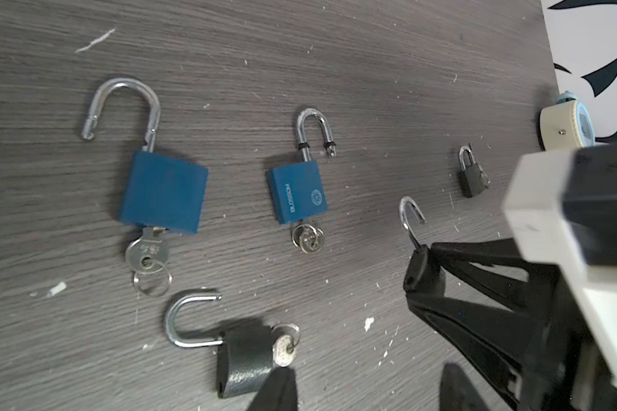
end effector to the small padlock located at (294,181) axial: 0.162 m.
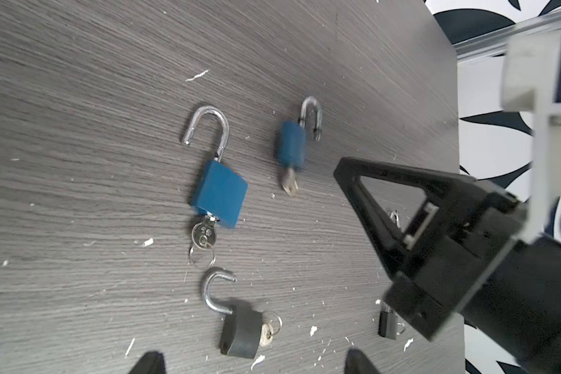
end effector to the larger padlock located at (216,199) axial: 0.141 m.
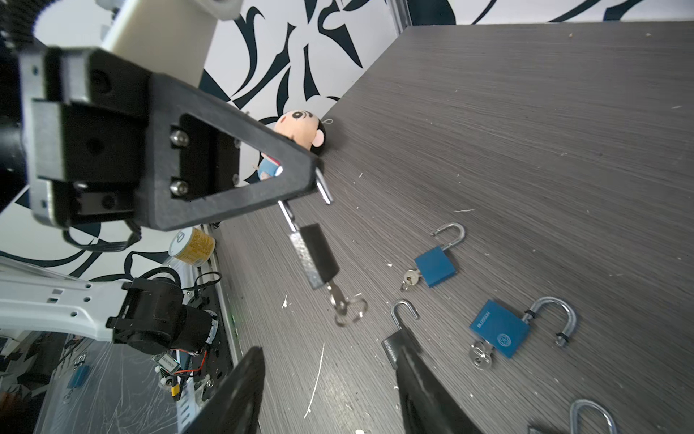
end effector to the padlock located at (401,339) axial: 0.124 m.
